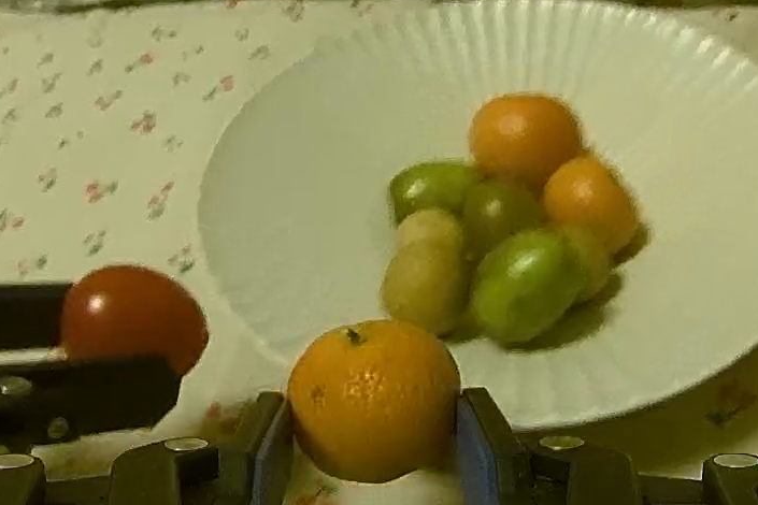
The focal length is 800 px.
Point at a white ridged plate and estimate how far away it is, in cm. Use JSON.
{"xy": [724, 164], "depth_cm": 26.1}
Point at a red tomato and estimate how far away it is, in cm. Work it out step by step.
Pixel: (126, 309)
Endpoints: (62, 306), (207, 329)
Span in the image = √((207 − 62)² + (329 − 306)²) = 147 px
Real span ≈ 3.7 cm
Depth = focal length × real span / span in the image = 800 × 3.7 / 147 = 20.1 cm
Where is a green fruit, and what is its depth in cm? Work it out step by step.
Pixel: (526, 286)
Endpoints: (474, 319), (572, 254)
Span in the image = √((572 − 474)² + (319 − 254)²) = 118 px
Real span ≈ 3.2 cm
Depth = focal length × real span / span in the image = 800 × 3.2 / 118 = 21.7 cm
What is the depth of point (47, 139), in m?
0.385
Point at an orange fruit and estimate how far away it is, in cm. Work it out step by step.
Pixel: (371, 392)
Endpoints: (357, 325), (395, 477)
Span in the image = √((395 − 357)² + (477 − 325)²) = 157 px
Real span ≈ 2.8 cm
Depth = focal length × real span / span in the image = 800 × 2.8 / 157 = 14.3 cm
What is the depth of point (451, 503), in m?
0.215
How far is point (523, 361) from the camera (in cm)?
21.9
